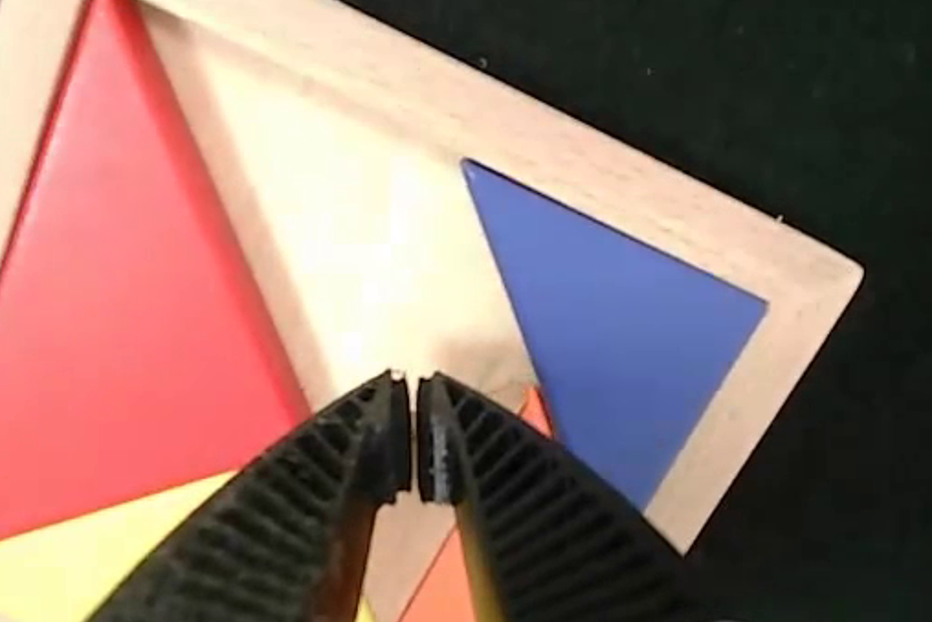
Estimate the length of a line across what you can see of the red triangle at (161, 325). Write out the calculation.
Real size ~ 4.4 cm
Edges: (0, 273), (288, 366)
Size in pixels = sqrt((288 - 0)**2 + (366 - 273)**2) = 303 px
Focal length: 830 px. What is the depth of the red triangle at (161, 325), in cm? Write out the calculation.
Depth = focal length * real size / size in pixels = 830 * 4.4 / 303 = 12.1 cm
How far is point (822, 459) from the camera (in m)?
0.14
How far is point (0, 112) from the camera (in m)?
0.12
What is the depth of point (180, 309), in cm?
12.5
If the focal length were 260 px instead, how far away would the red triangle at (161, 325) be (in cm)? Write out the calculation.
Depth = focal length * real size / size in pixels = 260 * 4.4 / 303 = 3.8 cm
